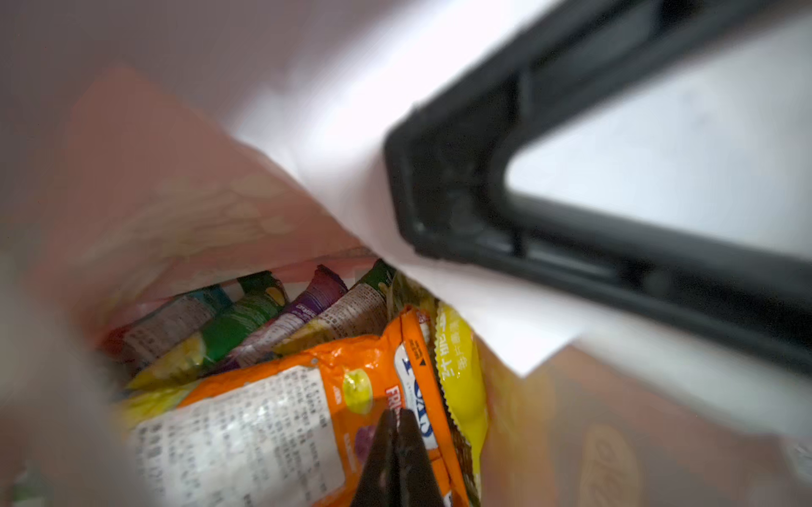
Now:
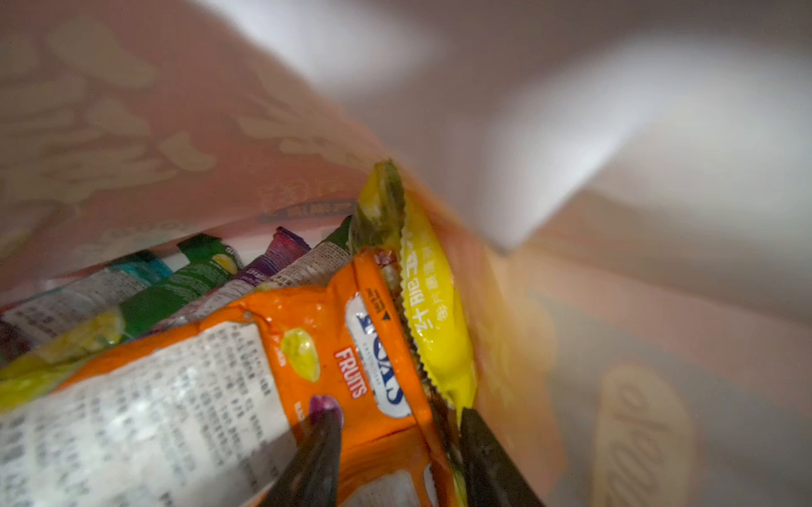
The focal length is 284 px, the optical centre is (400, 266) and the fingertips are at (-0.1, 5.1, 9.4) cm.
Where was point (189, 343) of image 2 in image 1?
[270, 380]
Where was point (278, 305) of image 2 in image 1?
[341, 351]
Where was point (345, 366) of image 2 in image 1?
[392, 401]
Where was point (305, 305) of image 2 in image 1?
[365, 350]
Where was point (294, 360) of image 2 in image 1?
[350, 397]
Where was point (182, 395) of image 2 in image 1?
[264, 421]
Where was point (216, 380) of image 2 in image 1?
[287, 413]
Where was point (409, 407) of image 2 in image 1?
[436, 441]
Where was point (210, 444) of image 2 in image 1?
[280, 462]
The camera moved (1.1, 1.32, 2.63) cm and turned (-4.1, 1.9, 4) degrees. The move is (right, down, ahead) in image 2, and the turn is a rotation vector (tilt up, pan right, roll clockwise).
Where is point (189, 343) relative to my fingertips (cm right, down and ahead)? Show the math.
Same point in image 1: (270, 380)
Lens distortion: small
Corrected for the turn = (270, 380) rotated by (4.1, -1.9, -4) degrees = (270, 367)
Shift in x = 270 − 189 = 81 px
Pixels from centre = 270 − 400 = -130 px
Depth = (focal length × move right − pixels from centre × move ahead) ÷ shift = (284 × 1.1 − (-130) × 2.63) ÷ 81 = (312.4 − (-341.9)) ÷ 81 = 654.3 ÷ 81 = 8.1 cm
Right of the camera ≈ -6.0 cm
Down from the camera ≈ 2.0 cm
Offset = (right, down, depth) − fingertips = (-6.0, 2.0, 8.1) − (-0.1, 5.1, 9.4) = (-5.9, -3.1, -1.3) cm
Is that point where the fingertips would close? no
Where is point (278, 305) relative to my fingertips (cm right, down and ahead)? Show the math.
Same point in image 1: (341, 351)
Lens distortion: small
Corrected for the turn = (341, 351) rotated by (4.1, -1.9, -4) degrees = (338, 334)
Shift in x = 338 − 278 = 60 px
Pixels from centre = 338 − 400 = -62 px
Depth = (focal length × move right − pixels from centre × move ahead) ÷ shift = (284 × 1.1 − (-62) × 2.63) ÷ 60 = (312.4 − (-163.06)) ÷ 60 = 475.46 ÷ 60 = 7.9 cm
Right of the camera = (x − centre x) × depth ÷ focal length = (278 − 400) × 7.9 ÷ 284 = -3.4 cm
Down from the camera = (y − centre y) × depth ÷ focal length = (305 − 266) × 7.9 ÷ 284 = 1.1 cm
Offset = (right, down, depth) − fingertips = (-3.4, 1.1, 7.9) − (-0.1, 5.1, 9.4) = (-3.3, -4.0, -1.5) cm
Is that point where the fingertips would close? no
